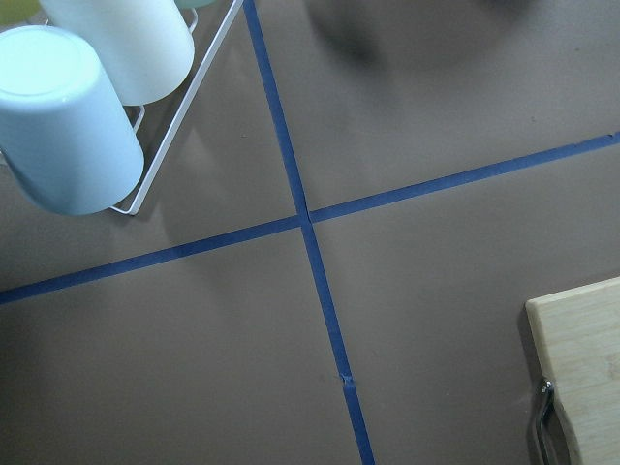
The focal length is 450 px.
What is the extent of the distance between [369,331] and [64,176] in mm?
241

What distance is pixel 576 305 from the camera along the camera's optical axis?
35.3 cm

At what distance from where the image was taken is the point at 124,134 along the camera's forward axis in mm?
258

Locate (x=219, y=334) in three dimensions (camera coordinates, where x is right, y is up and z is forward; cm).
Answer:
(-7.2, -7.9, 35.7)

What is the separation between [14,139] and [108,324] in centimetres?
18.0

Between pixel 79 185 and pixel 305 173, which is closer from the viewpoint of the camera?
pixel 79 185

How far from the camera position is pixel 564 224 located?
1.204ft

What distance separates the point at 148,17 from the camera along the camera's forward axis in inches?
9.59

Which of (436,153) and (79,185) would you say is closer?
(79,185)

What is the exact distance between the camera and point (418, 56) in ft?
1.223

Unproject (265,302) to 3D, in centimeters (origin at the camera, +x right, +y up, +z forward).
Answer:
(-3.6, -5.4, 36.0)

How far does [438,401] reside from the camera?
1.173 feet

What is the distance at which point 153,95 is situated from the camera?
276mm

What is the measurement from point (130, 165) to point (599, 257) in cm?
36.1

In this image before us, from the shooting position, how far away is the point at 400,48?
0.373 meters

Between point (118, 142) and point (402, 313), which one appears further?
point (402, 313)

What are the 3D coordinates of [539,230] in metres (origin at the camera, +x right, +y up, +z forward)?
(0.186, 0.004, 0.366)

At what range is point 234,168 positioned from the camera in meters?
0.365

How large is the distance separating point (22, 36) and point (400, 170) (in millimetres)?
264

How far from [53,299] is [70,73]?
21.0 centimetres

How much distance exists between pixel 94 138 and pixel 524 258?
12.67 inches
